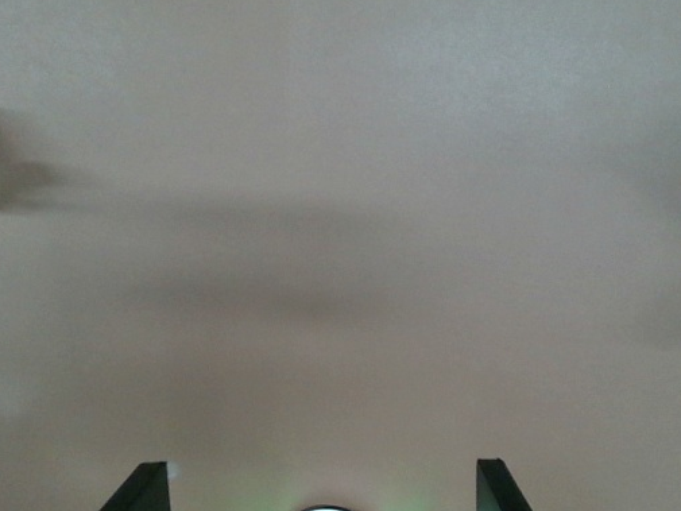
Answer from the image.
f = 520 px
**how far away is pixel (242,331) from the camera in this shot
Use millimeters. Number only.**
654

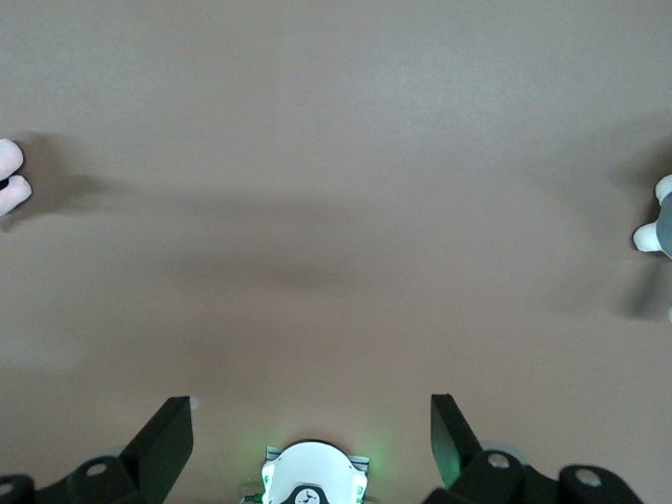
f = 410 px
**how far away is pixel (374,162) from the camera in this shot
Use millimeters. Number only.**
582

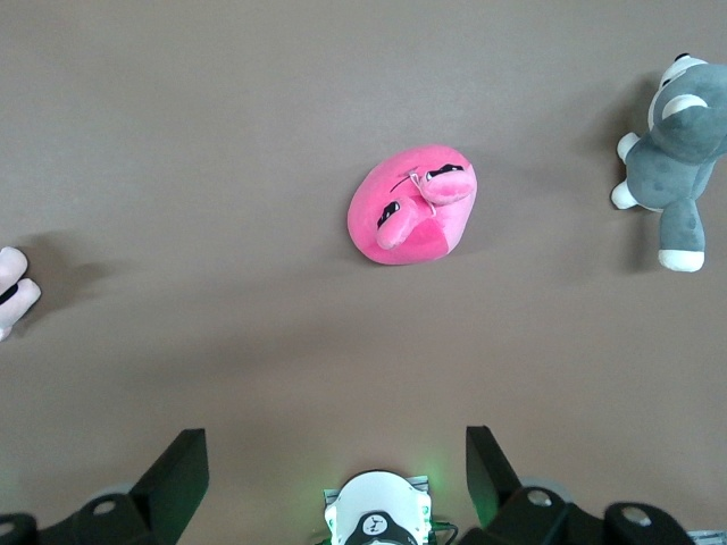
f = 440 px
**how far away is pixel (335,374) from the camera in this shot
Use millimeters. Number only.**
731

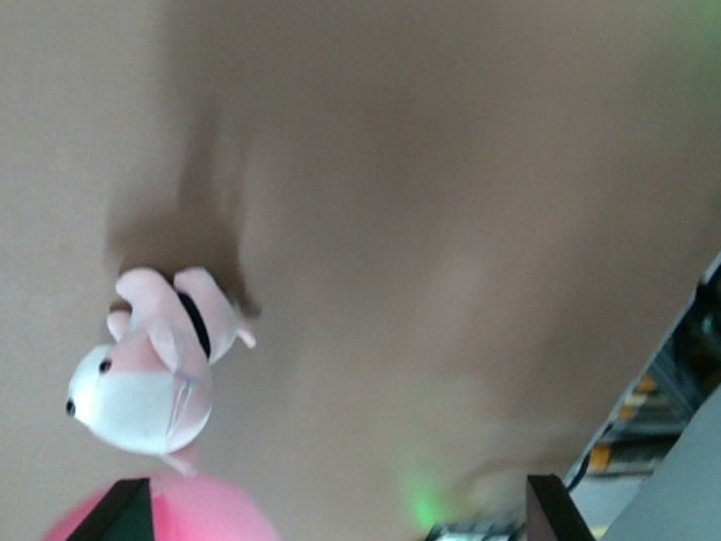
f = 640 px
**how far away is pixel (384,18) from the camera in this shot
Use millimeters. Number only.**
531

